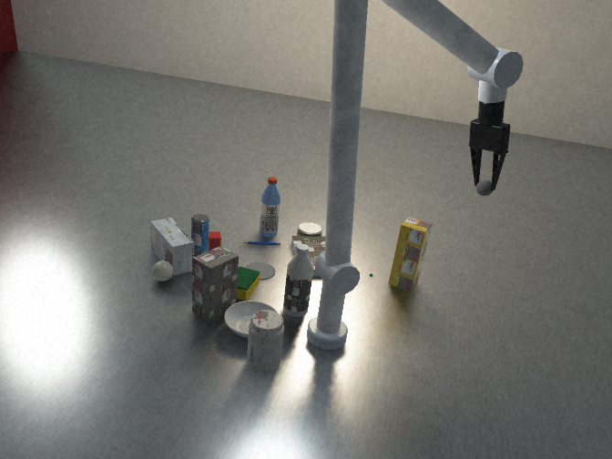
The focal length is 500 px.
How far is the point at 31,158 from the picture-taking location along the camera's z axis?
81.21 inches

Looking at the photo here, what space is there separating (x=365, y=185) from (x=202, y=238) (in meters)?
0.96

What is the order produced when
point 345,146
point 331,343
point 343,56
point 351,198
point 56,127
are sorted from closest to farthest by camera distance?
point 343,56
point 345,146
point 351,198
point 331,343
point 56,127

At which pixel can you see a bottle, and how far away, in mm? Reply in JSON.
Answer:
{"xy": [270, 209], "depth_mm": 1628}

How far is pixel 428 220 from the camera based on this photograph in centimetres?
193.4

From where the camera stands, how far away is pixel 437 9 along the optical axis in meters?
0.92

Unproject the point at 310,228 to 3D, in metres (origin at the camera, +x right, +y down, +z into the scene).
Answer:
(0.014, -0.004, 1.690)

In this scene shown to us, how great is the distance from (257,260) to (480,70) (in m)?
0.82

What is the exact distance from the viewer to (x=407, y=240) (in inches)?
55.56

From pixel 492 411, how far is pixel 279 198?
88.1 centimetres

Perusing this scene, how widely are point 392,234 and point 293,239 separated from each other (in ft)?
1.27

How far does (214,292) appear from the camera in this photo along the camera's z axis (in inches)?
47.60

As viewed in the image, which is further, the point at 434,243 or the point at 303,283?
the point at 434,243

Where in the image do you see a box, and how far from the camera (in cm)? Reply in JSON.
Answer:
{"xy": [172, 245], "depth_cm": 136.9}

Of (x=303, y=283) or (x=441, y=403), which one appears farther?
(x=303, y=283)

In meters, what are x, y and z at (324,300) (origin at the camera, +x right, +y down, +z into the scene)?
(0.044, 0.167, 1.164)

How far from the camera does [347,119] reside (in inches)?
37.29

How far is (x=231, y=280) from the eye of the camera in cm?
124.5

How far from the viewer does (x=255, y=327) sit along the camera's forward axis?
105.8 centimetres

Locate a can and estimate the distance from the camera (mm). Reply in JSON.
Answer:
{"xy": [200, 233], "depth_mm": 1450}

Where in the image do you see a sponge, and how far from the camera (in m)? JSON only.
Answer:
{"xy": [247, 282], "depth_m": 1.346}
